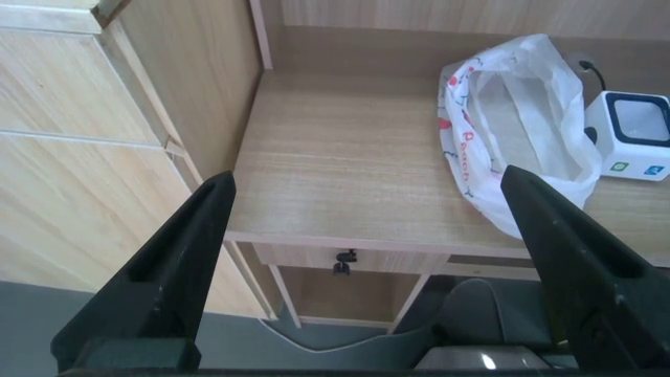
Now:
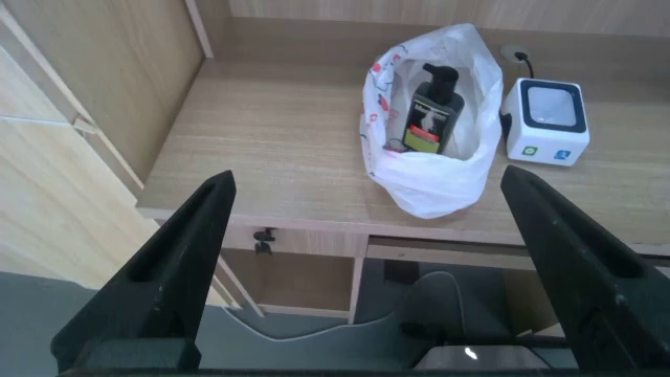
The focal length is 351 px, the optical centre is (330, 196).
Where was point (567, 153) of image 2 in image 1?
[660, 168]
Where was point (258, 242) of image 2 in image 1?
[338, 263]
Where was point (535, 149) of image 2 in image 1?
[625, 164]
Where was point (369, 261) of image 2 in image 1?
hidden
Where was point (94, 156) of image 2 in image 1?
[178, 178]
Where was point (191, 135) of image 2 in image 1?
[263, 152]
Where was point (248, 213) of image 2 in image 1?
[335, 234]
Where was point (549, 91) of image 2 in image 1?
[636, 104]
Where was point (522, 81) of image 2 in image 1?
[607, 94]
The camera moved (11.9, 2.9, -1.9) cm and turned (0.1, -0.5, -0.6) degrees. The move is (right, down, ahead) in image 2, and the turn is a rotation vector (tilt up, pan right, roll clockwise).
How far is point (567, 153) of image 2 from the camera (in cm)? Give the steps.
Same point in image 1: (660, 168)
Lens distortion: small
Without the rotation = (660, 168) rotated by (-0.1, 0.5, 0.6) degrees = (666, 172)
Shift in x = 666 - 567 = 99 px
Pixels from centre = 666 - 330 = 336 px
Depth = (focal length × move right - pixels from centre × move ahead) / shift = (351 × 11.9 - 336 × (-1.9)) / 99 = (4176.9 - (-638.4)) / 99 = 4815.3 / 99 = 48.6 cm
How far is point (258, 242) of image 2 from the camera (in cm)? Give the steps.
Same point in image 1: (338, 263)
Lens distortion: small
Without the rotation = (338, 263) rotated by (-0.1, 0.5, 0.6) degrees = (340, 264)
Shift in x = 340 - 258 = 82 px
Pixels from centre = 340 - 330 = 10 px
Depth = (focal length × move right - pixels from centre × move ahead) / shift = (351 × 11.9 - 10 × (-1.9)) / 82 = (4176.9 - (-19)) / 82 = 4195.9 / 82 = 51.2 cm
